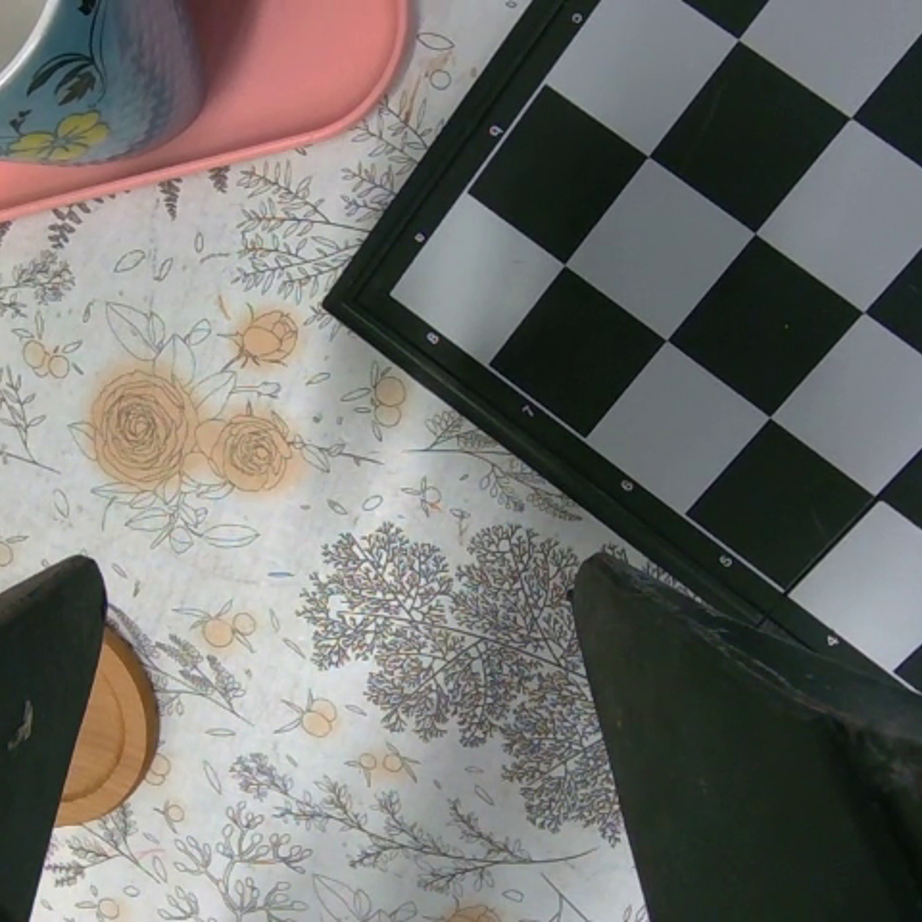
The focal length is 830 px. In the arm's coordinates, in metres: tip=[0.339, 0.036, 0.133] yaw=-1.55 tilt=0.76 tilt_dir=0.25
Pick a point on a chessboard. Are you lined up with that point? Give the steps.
Chessboard: pixel (750, 260)
Going straight down, the gripper lands at: (426, 472)
Error right in the picture ≈ 0.090 m
Error up in the picture ≈ 0.064 m
Picture right, in the arm's axes = (cos(yaw), sin(yaw)) = (cos(-1.55), sin(-1.55)) = (0.021, -1.000)
Picture up, in the arm's axes = (-sin(yaw), cos(yaw)) = (1.000, 0.021)
Move = error right * picture right + error up * picture up = 0.090 * (0.021, -1.000) + 0.064 * (1.000, 0.021) = (0.066, -0.089) m
Target = tip + move = (0.339, 0.036) + (0.066, -0.089) = (0.405, -0.053) m
Length of the move = sqrt(0.066^2 + (-0.089)^2) = 0.111 m
Lined up (within 0.02 m)? 0.111 >= 0.02, so no
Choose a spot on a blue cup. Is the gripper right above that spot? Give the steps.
Blue cup: pixel (25, 81)
Going straight down, the gripper lands at: (426, 472)
Error right in the picture ≈ -0.072 m
Error up in the picture ≈ 0.097 m
Picture right, in the arm's axes = (cos(yaw), sin(yaw)) = (cos(-1.55), sin(-1.55)) = (0.021, -1.000)
Picture up, in the arm's axes = (-sin(yaw), cos(yaw)) = (1.000, 0.021)
Move = error right * picture right + error up * picture up = -0.072 * (0.021, -1.000) + 0.097 * (1.000, 0.021) = (0.095, 0.074) m
Target = tip + move = (0.339, 0.036) + (0.095, 0.074) = (0.434, 0.110) m
Length of the move = sqrt(0.095^2 + 0.074^2) = 0.120 m
Lined up (within 0.02 m)? 0.120 >= 0.02, so no
